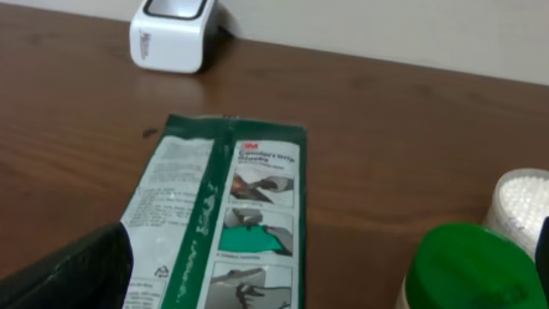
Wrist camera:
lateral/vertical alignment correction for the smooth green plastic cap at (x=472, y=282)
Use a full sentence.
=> The lateral and vertical move bringing the gripper in line with the smooth green plastic cap at (x=472, y=282) is 2.7 inches to the right and 3.3 inches down.
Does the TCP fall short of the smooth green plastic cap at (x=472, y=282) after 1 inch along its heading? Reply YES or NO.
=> YES
